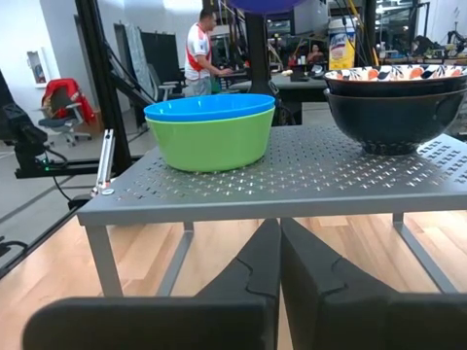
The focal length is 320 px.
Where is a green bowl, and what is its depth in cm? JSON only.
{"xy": [214, 136], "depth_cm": 24.3}
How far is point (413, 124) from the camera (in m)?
0.231
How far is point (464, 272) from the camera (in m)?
0.350
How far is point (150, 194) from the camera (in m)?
0.231
